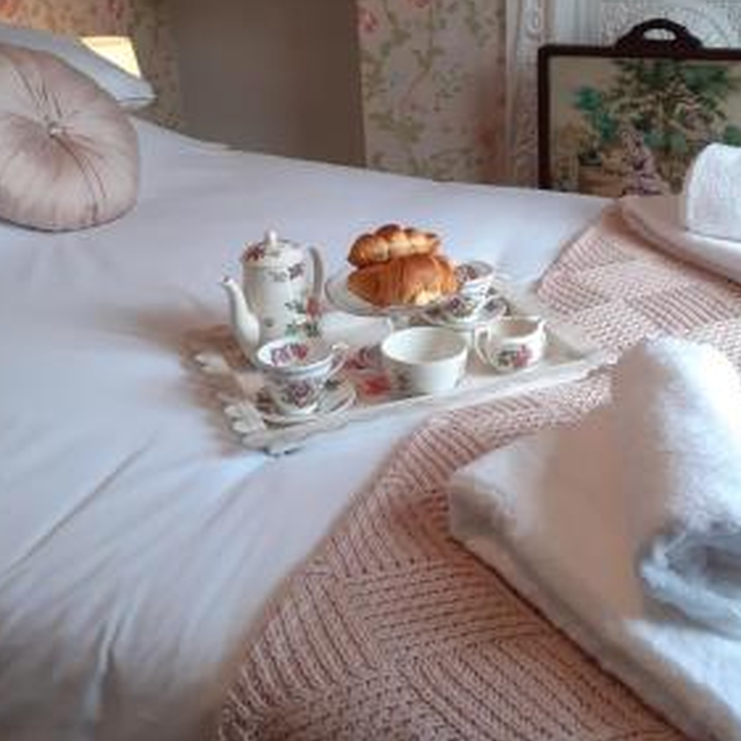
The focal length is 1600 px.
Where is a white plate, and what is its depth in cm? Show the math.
Position in the image: (359, 304)
Edge pixels: (325, 288), (417, 315)
Size in pixels = √((417 - 325)² + (315 - 288)²) = 96 px
Actual size ≈ 13.2 cm
Distance = focal length · actual size / size in pixels = 1600 · 13.2 / 96 = 220.0 cm
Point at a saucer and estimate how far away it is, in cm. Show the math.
Position in the image: (299, 417)
Edge pixels: (259, 412), (354, 396)
Size in pixels = √((354 - 259)² + (412 - 396)²) = 96 px
Actual size ≈ 11.9 cm
Distance = focal length · actual size / size in pixels = 1600 · 11.9 / 96 = 198.3 cm
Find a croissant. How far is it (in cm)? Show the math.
Position in the image: (404, 280)
Edge pixels: (349, 286), (454, 275)
Size in pixels = √((454 - 349)² + (286 - 275)²) = 106 px
Actual size ≈ 14.1 cm
Distance = focal length · actual size / size in pixels = 1600 · 14.1 / 106 = 212.8 cm
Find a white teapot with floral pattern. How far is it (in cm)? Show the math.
Position in the image: (275, 294)
Edge pixels: (246, 354), (296, 243)
Size in pixels = √((296 - 246)² + (354 - 243)²) = 122 px
Actual size ≈ 16.0 cm
Distance = focal length · actual size / size in pixels = 1600 · 16.0 / 122 = 209.8 cm
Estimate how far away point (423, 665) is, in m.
1.576
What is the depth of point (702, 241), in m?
2.350
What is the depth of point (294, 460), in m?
1.886
